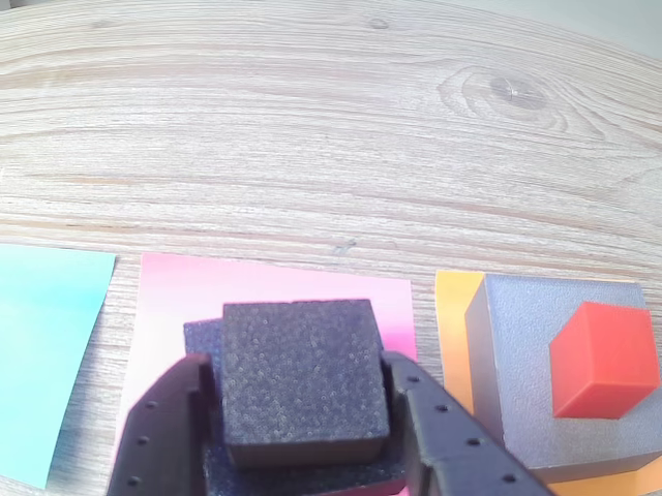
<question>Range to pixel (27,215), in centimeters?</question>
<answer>Approximately 21.3 centimeters</answer>
